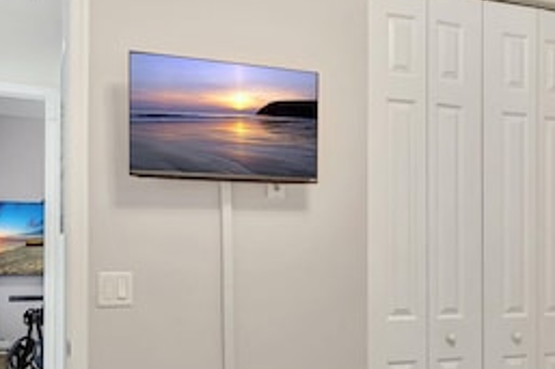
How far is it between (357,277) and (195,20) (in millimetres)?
1168

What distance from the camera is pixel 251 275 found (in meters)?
2.59

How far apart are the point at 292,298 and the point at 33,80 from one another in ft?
10.5

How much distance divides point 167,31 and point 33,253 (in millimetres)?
5886

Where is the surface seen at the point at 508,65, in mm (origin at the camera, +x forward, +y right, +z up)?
(3237, 1051, 525)

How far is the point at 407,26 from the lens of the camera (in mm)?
3036

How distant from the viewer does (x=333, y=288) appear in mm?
2716

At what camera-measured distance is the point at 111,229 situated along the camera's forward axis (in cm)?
242

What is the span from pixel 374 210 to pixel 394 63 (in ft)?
2.07

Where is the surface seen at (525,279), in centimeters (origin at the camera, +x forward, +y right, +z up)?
(314, 114, -45)

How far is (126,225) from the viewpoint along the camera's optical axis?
244cm

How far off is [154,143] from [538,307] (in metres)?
1.93

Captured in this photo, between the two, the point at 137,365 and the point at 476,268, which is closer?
the point at 137,365

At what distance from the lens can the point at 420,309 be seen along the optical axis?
114 inches

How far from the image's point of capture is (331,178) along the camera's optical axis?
277cm

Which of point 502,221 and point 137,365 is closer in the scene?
point 137,365

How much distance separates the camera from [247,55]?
2.69 meters

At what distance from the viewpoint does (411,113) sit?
9.86 ft

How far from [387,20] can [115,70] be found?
1185 mm

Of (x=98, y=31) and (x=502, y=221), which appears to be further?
(x=502, y=221)

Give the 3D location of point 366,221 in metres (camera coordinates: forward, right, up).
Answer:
(2.81, 0.36, -0.16)
